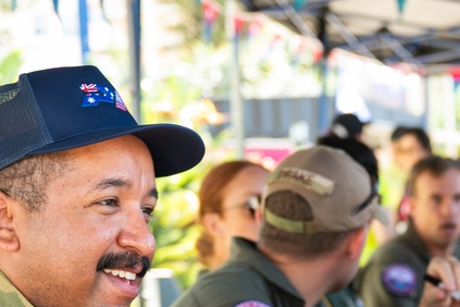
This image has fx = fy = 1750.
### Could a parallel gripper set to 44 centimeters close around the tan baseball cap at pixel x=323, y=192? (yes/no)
yes

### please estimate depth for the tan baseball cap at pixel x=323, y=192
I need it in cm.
about 281 centimeters

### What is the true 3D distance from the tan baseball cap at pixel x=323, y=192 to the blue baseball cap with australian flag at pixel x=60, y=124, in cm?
about 87 centimeters

